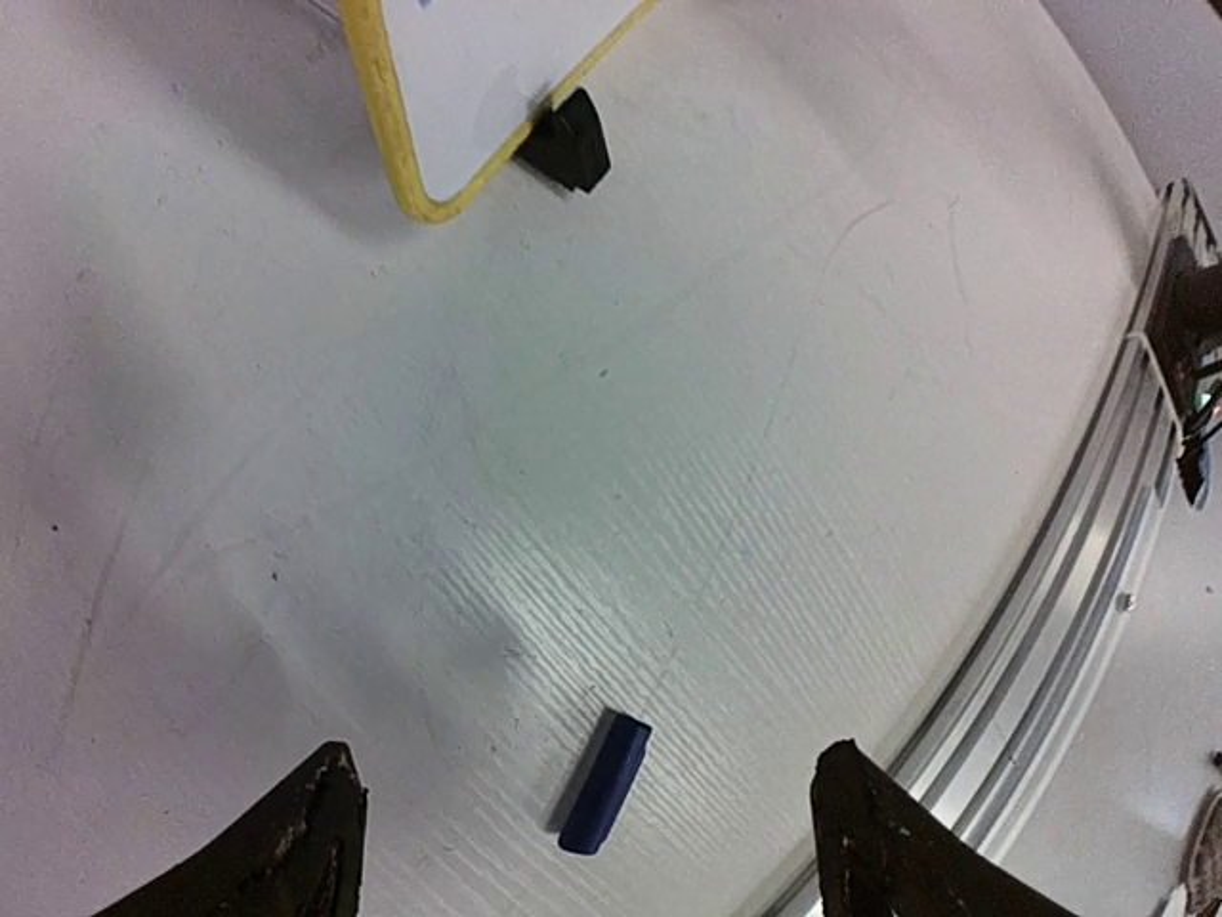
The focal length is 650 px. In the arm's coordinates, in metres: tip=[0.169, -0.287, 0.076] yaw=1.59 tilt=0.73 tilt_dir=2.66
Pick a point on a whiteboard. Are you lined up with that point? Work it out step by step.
Whiteboard: pixel (455, 71)
Spot straight below the gripper: (482, 688)
Error right in the picture ≈ -0.026 m
Error up in the picture ≈ 0.139 m
Picture right, in the arm's axes = (cos(yaw), sin(yaw)) = (cos(1.59), sin(1.59)) = (-0.019, 1.000)
Picture up, in the arm's axes = (-sin(yaw), cos(yaw)) = (-1.000, -0.019)
Move = error right * picture right + error up * picture up = -0.026 * (-0.019, 1.000) + 0.139 * (-1.000, -0.019) = (-0.139, -0.029) m
Target = tip + move = (0.169, -0.287) + (-0.139, -0.029) = (0.030, -0.316) m
Length of the move = sqrt((-0.139)^2 + (-0.029)^2) = 0.142 m
Lined up (within 0.02 m)? 0.142 >= 0.02, so no
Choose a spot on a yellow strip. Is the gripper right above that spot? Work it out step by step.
Yellow strip: pixel (379, 96)
Spot straight below the gripper: (482, 688)
Error right in the picture ≈ -0.042 m
Error up in the picture ≈ 0.121 m
Picture right, in the arm's axes = (cos(yaw), sin(yaw)) = (cos(1.59), sin(1.59)) = (-0.019, 1.000)
Picture up, in the arm's axes = (-sin(yaw), cos(yaw)) = (-1.000, -0.019)
Move = error right * picture right + error up * picture up = -0.042 * (-0.019, 1.000) + 0.121 * (-1.000, -0.019) = (-0.120, -0.044) m
Target = tip + move = (0.169, -0.287) + (-0.120, -0.044) = (0.049, -0.331) m
Length of the move = sqrt((-0.120)^2 + (-0.044)^2) = 0.128 m
Lined up (within 0.02 m)? 0.128 >= 0.02, so no
